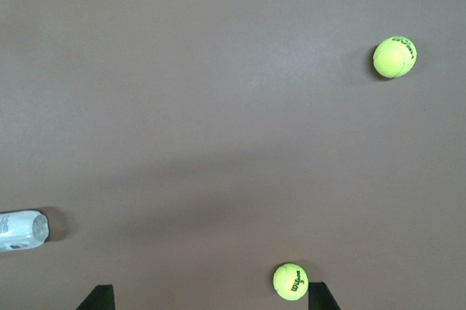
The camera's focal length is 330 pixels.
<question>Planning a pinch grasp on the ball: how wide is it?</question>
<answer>roughly 6.7 cm</answer>
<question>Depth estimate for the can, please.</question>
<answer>It's roughly 63.5 cm from the lens.</answer>
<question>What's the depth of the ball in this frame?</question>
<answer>It's 62.7 cm away.</answer>
